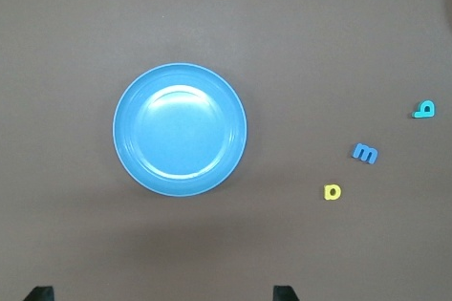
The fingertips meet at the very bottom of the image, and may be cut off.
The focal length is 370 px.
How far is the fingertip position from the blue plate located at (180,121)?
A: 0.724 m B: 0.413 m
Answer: B: 0.413 m
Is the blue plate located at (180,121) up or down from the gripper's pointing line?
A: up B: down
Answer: A: up
